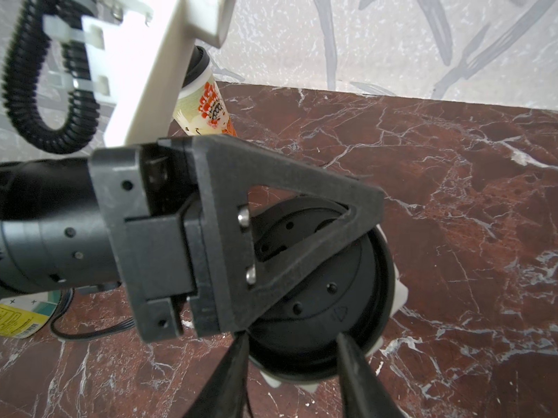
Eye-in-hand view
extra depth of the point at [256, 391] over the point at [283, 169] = 6.5 inches
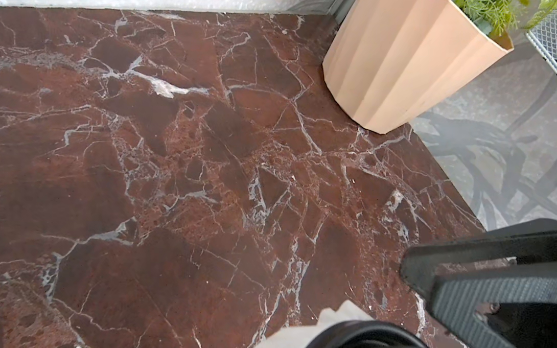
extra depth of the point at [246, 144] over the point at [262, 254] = 2.6 inches
